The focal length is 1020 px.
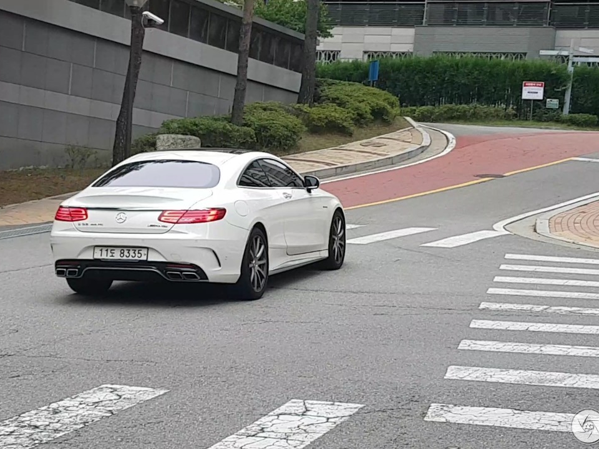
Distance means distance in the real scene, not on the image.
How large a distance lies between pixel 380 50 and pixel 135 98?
37.7m

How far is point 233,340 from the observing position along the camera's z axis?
7.94m

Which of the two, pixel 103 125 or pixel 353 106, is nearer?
pixel 103 125

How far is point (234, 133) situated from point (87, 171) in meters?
4.12

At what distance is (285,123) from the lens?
2808 cm

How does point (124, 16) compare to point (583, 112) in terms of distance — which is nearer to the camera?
point (124, 16)

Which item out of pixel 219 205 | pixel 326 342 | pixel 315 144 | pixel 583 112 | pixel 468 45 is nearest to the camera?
pixel 326 342

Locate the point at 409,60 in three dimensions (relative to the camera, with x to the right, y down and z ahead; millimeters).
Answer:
(5451, -8115, 50975)

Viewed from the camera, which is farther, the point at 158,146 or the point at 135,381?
the point at 158,146

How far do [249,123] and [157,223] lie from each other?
18.1 m

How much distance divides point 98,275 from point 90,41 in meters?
15.9

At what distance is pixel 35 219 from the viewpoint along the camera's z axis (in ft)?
58.3

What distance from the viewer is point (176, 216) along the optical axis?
9318 mm

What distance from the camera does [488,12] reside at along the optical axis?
5892 centimetres

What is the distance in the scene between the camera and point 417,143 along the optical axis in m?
31.1

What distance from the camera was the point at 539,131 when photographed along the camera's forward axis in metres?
39.2

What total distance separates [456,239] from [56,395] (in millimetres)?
10897

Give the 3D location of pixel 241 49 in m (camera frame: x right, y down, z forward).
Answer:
(-1.56, -4.67, 27.29)

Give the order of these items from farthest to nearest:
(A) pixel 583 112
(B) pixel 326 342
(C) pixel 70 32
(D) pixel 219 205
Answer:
(A) pixel 583 112
(C) pixel 70 32
(D) pixel 219 205
(B) pixel 326 342

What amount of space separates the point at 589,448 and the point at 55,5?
1991cm

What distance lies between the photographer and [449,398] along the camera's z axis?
6243 mm

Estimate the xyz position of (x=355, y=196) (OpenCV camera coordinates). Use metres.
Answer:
(1.21, -0.61, 22.21)

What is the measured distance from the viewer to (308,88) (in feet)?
107
